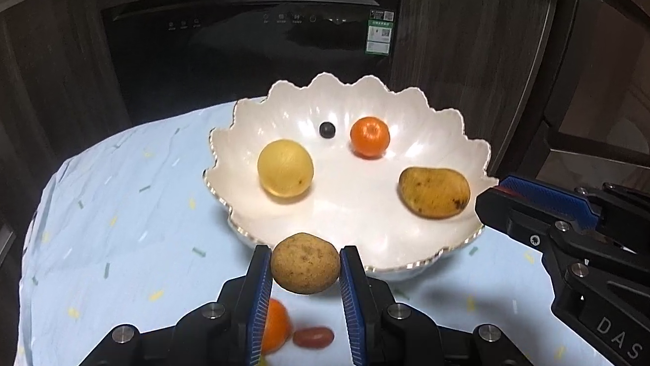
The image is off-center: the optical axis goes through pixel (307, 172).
(1) in camera coordinates (x right, y down, z forward), what is the position of the blueberry? use inches.
Solution: 1.1, -2.4, 15.0
(2) Express the location of the mango relative to the camera as a 3D vector in inches, with the axes being x right, y down, z forward.
Solution: 4.8, 0.5, 10.6
(3) Give the mandarin's coordinates in the camera frame, in inches, with axes x right, y down, z forward.
Solution: 2.9, -1.8, 13.3
